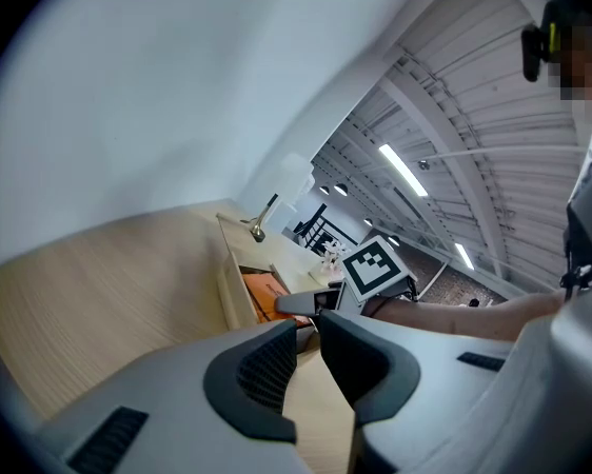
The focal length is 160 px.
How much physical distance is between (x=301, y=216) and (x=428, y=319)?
15.548 feet

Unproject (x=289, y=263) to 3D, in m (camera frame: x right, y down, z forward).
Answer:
(-0.030, 0.115, 0.675)

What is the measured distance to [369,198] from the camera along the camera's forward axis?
14.164 ft

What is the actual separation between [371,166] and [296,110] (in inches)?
144.57

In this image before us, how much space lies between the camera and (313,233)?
421.7 cm

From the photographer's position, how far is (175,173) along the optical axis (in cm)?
35.8

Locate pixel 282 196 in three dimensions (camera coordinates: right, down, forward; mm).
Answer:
(-51, -153, 591)

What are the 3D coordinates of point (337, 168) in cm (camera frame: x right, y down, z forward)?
(120.5, -204.7, 437.0)

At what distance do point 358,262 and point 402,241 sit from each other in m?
5.49

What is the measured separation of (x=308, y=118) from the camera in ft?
3.47

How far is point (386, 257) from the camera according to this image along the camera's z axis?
17.0 cm

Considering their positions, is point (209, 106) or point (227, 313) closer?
point (227, 313)

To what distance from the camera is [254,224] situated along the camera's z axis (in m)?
0.66

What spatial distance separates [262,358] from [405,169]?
273.4cm

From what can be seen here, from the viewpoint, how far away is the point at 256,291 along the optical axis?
0.26 m

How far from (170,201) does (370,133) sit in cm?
348.2

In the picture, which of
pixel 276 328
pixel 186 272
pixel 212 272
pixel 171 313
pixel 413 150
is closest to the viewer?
pixel 276 328

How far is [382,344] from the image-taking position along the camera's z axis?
0.190ft

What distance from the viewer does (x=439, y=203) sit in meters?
2.79

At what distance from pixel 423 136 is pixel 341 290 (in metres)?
2.93

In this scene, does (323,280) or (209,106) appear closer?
(209,106)

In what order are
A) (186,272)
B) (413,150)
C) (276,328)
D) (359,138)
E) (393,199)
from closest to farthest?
(276,328) → (186,272) → (413,150) → (359,138) → (393,199)

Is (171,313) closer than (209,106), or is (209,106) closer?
(171,313)
